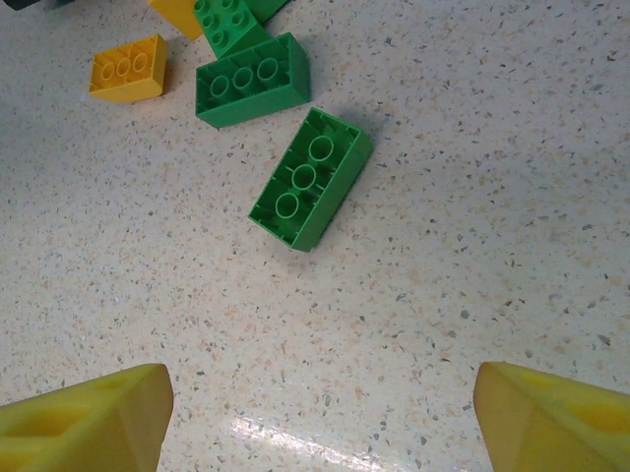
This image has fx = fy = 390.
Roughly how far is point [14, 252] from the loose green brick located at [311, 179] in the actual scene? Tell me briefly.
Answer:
Estimated: 284 mm.
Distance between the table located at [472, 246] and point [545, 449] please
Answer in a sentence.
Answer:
It's about 113 mm.
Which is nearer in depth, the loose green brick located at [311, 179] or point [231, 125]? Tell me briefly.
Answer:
The loose green brick located at [311, 179], it seems.
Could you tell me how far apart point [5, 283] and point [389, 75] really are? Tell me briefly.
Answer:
Best guess: 344 mm.
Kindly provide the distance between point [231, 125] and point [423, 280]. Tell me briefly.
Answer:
Straight line: 150 mm.
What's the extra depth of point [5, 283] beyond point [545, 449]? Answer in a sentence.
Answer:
My estimate is 253 mm.
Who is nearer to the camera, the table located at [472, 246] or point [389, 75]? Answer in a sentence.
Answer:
The table located at [472, 246] is closer to the camera.
